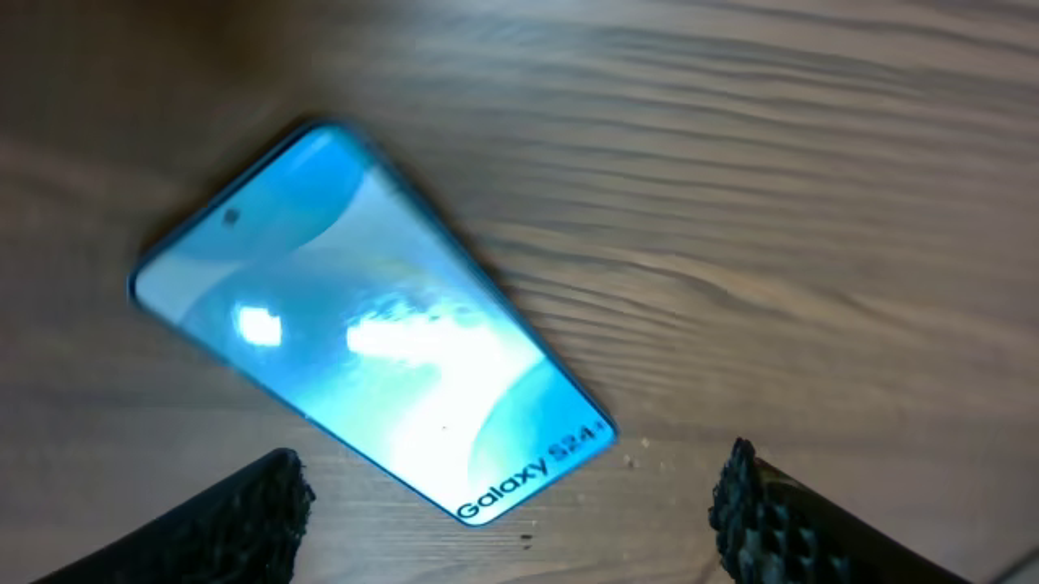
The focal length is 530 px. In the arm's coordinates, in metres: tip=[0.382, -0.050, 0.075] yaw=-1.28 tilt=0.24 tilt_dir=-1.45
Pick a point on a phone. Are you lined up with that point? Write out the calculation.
Phone: pixel (315, 276)
Spot straight below the gripper: (461, 290)
Gap right in the image ≈ -0.040 m
Gap up in the image ≈ 0.009 m
Image right, in the arm's axes = (cos(yaw), sin(yaw)) = (cos(-1.28), sin(-1.28)) = (0.287, -0.958)
Image up, in the arm's axes = (-sin(yaw), cos(yaw)) = (0.958, 0.287)
Move = gap right × image right + gap up × image up = -0.040 × (0.287, -0.958) + 0.009 × (0.958, 0.287) = (-0.003, 0.041) m
Goal = tip + move = (0.382, -0.050) + (-0.003, 0.041) = (0.379, -0.009) m
Length of the move = √((-0.003)² + 0.041²) = 0.041 m
Lined up (within 0.02 m)? 0.041 ≥ 0.02, so no
